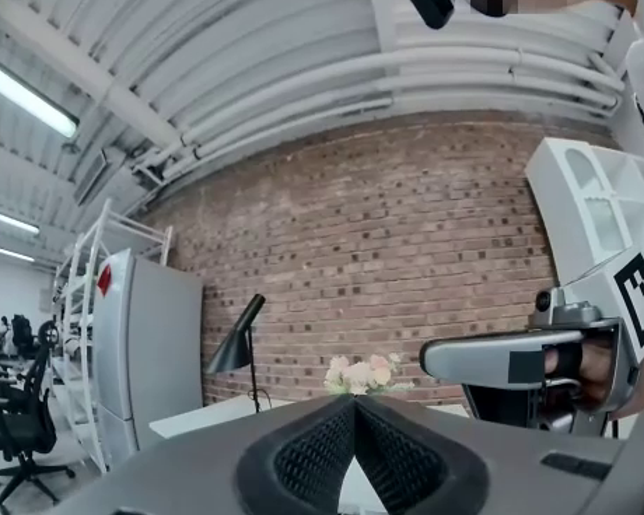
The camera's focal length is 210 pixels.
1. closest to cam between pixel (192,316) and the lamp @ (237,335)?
Closer: the lamp @ (237,335)
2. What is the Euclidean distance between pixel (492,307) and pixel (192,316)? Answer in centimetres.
Estimated: 171.4 cm.
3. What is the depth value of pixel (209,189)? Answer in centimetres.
Approximately 182.5 cm.
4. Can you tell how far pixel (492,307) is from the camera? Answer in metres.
It's roughly 0.787 m from the lens.
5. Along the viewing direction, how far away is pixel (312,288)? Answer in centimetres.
It's roughly 114.7 cm from the lens.
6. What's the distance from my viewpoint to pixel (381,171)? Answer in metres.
Around 1.239 m.
